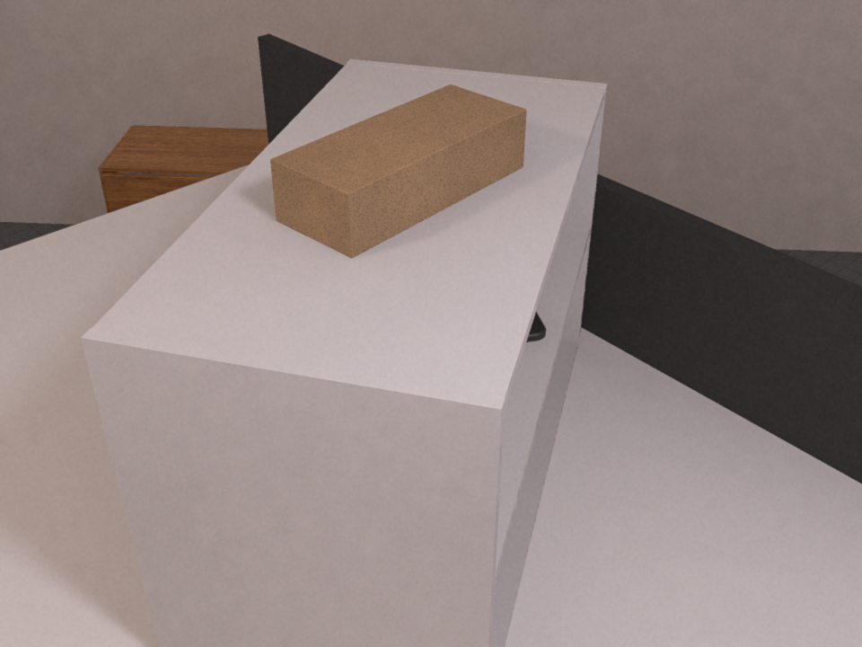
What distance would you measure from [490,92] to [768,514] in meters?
0.454

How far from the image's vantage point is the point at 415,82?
0.912 metres

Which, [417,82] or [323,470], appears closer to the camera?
[323,470]

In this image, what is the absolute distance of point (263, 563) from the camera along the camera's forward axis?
2.124ft

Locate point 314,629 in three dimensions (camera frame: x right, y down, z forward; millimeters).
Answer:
(-80, 211, 673)

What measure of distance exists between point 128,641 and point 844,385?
64.4 cm

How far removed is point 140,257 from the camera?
1.231 metres

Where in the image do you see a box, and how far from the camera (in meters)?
(397, 168), 0.650 meters

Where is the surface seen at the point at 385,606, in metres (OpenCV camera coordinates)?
(-0.030, 0.185, 0.639)

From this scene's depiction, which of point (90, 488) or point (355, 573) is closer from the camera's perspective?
point (355, 573)

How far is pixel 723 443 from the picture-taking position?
0.945 metres

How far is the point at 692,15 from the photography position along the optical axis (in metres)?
2.411

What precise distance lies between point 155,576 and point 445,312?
11.40 inches

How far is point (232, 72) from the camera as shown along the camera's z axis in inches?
101.47

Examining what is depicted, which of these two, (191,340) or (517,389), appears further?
(517,389)

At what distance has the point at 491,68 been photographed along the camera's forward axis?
8.277ft

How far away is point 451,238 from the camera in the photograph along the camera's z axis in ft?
2.201

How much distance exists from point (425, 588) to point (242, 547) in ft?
0.409
